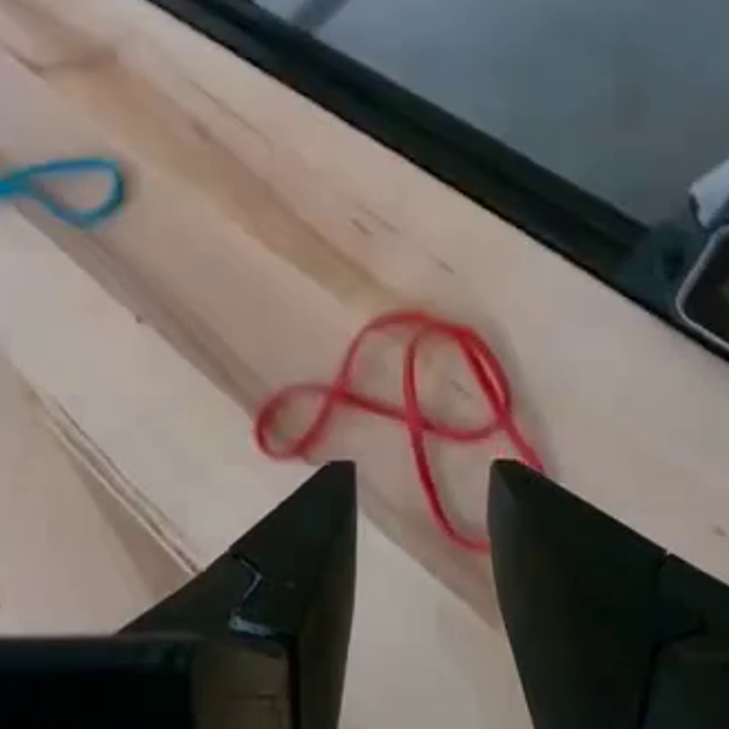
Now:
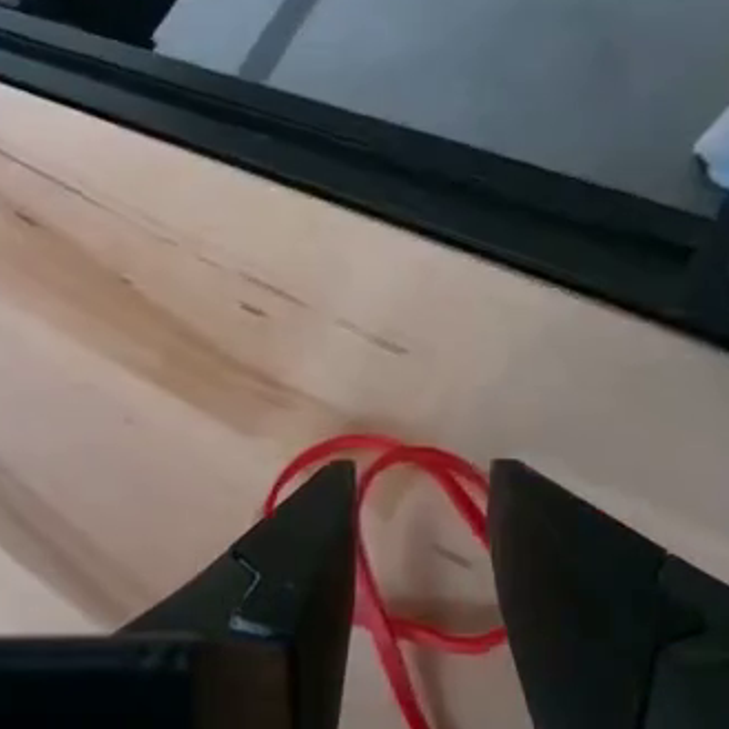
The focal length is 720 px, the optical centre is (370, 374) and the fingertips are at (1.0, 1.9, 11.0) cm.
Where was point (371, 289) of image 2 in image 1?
[435, 226]
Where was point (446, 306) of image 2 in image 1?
[481, 248]
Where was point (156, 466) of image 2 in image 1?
[282, 311]
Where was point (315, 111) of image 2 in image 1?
[397, 92]
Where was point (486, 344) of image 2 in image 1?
[502, 275]
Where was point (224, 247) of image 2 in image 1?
[345, 182]
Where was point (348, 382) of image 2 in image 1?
[415, 281]
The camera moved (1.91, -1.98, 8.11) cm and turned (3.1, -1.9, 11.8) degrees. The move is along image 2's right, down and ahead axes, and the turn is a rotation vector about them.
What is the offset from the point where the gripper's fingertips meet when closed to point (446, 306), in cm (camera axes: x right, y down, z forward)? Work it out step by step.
Same point in image 1: (481, 248)
Lens distortion: small
With the camera's turn undone = (481, 248) rotated by (-3.1, 1.9, -11.8) degrees = (480, 265)
Shift in y = 265 − 306 = -41 px
Pixels from centre = 265 − 374 = -109 px
Depth = (focal length × move down − pixels from centre × move ahead) ÷ shift = (720 × (-1.98) − (-109) × 8.11) ÷ (-41) = (-1425.6 − (-883.99)) ÷ (-41) = -541.61 ÷ (-41) = 13.2 cm
Right of the camera = (x − centre x) × depth ÷ focal length = (446 − 370) × 13.2 ÷ 720 = 1.4 cm
Down from the camera = (y − centre y) × depth ÷ focal length = (306 − 374) × 13.2 ÷ 720 = -1.2 cm
Offset = (right, down, depth) − fingertips = (1.4, -1.2, 13.2) − (1.0, 1.9, 11.0) = (0.4, -3.1, 2.2) cm
Would closing now pinch that exact spot? no
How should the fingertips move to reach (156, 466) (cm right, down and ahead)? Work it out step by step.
Same point in image 1: (282, 311)
Lens distortion: small
With the camera's turn undone = (282, 311) rotated by (-3.1, 1.9, -11.8) degrees = (299, 367)
Shift in x = 299 − 156 = 143 px
Pixels from centre = 299 − 370 = -71 px
Depth = (focal length × move right − pixels from centre × move ahead) ÷ shift = (720 × 1.91 − (-71) × 8.11) ÷ 143 = (1375.2 − (-575.81)) ÷ 143 = 1951.01 ÷ 143 = 13.6 cm
Right of the camera = (x − centre x) × depth ÷ focal length = (156 − 370) × 13.6 ÷ 720 = -4.0 cm
Down from the camera = (y − centre y) × depth ÷ focal length = (466 − 374) × 13.6 ÷ 720 = 1.7 cm
Offset = (right, down, depth) − fingertips = (-4.0, 1.7, 13.6) − (1.0, 1.9, 11.0) = (-5.0, -0.2, 2.6) cm
Would closing now pinch that exact spot? no
